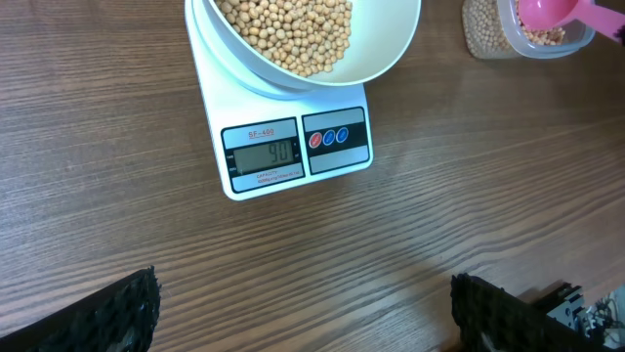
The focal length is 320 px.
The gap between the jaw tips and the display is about 191 millimetres.
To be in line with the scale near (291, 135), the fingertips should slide 20 millimetres to the left.
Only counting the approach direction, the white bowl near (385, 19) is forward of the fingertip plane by 220 millimetres.
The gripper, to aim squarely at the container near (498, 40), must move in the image up.
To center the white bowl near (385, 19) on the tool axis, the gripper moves 59 millimetres to the right and 74 millimetres up.
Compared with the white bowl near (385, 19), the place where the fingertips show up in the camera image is lower.
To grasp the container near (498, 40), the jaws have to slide right.
